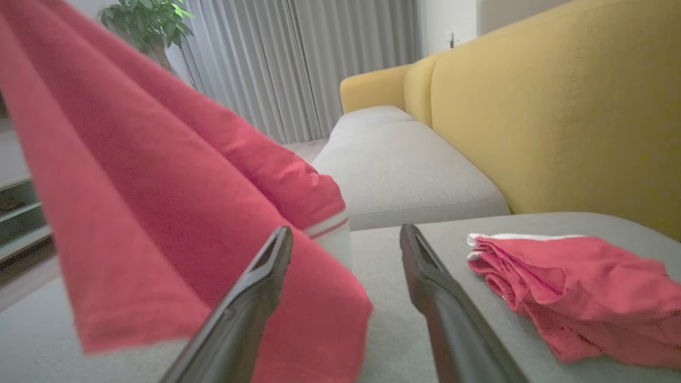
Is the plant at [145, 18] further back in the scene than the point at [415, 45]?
no
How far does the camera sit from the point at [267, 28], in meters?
around 3.404 m
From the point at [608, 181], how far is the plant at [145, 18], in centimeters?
around 354.8 cm
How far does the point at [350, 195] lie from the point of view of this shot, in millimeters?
around 653 mm
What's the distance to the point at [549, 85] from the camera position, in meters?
around 0.474 m
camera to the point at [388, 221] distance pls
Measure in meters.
around 0.583 m
